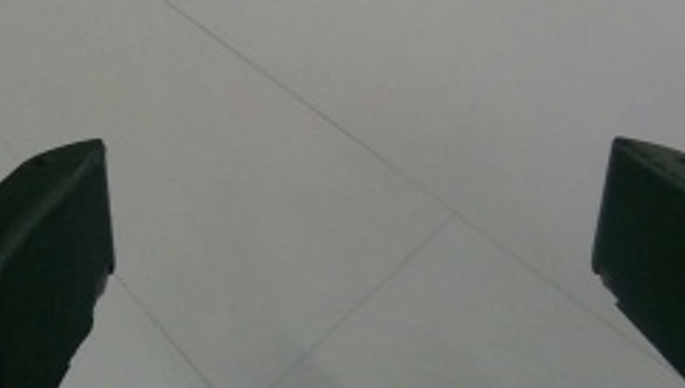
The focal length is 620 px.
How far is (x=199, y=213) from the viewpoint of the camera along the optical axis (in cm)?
20.4

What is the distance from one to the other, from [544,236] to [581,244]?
0.037 feet

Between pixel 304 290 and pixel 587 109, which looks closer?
pixel 304 290

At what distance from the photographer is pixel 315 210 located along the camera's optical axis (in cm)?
20.7

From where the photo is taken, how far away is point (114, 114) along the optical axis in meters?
0.227

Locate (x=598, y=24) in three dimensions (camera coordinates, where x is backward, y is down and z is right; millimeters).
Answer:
(-268, -74, 110)

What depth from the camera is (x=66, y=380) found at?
0.170 meters

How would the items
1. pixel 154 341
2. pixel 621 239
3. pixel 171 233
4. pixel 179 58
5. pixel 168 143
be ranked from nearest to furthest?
pixel 621 239, pixel 154 341, pixel 171 233, pixel 168 143, pixel 179 58

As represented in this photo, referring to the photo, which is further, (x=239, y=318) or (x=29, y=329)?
(x=239, y=318)

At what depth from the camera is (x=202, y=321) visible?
0.183 metres

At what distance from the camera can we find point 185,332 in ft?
0.591

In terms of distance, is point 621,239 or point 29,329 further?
point 621,239

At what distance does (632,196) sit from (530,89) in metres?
0.158

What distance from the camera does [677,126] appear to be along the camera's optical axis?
0.772 feet

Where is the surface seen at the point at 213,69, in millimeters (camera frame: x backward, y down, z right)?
(-243, -50, -52)

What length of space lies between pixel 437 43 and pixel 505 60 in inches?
1.11

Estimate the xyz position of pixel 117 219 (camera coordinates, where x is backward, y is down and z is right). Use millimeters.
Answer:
(-201, 8, -75)

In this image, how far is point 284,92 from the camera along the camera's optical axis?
237 millimetres

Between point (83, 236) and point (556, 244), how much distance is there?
158 mm

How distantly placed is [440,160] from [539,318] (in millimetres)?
63

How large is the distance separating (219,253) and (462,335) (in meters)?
0.077

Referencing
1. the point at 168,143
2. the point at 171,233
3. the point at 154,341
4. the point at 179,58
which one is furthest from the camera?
the point at 179,58

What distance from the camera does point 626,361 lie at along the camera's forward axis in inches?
7.21
